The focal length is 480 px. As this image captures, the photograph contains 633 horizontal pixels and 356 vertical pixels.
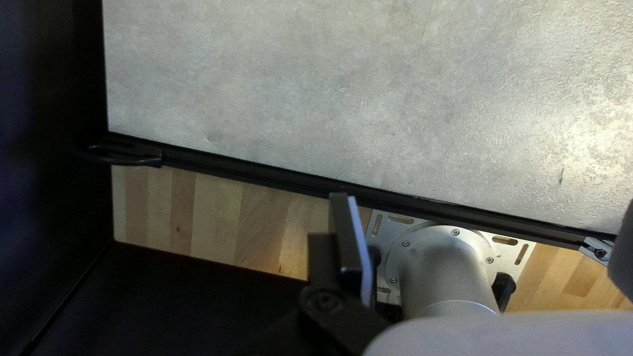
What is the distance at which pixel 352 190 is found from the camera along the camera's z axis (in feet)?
1.713

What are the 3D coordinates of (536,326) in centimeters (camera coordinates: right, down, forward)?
(3.6, 2.4, 8.0)

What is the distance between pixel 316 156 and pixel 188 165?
142 mm

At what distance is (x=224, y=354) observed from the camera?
80.0cm

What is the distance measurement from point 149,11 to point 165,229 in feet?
0.857

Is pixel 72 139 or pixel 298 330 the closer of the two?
pixel 298 330

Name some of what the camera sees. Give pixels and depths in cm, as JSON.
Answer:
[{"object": "pale metal base plate", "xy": [510, 254], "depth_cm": 55.3}, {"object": "wooden strip", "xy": [215, 213], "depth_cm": 56.9}]

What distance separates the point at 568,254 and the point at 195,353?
0.589 meters

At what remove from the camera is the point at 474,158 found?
49.9 cm

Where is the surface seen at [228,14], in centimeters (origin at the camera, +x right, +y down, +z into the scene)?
(-8.3, -15.4, 45.1)

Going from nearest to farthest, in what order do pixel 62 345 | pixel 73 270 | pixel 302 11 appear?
1. pixel 302 11
2. pixel 62 345
3. pixel 73 270

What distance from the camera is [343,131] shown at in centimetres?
49.7

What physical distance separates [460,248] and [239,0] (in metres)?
0.338

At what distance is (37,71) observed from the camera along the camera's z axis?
579 mm

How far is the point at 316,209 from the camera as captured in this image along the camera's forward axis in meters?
0.553

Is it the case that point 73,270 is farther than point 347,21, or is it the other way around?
point 73,270

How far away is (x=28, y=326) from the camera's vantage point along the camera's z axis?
0.748 meters

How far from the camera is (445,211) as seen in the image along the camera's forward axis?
52.4 cm
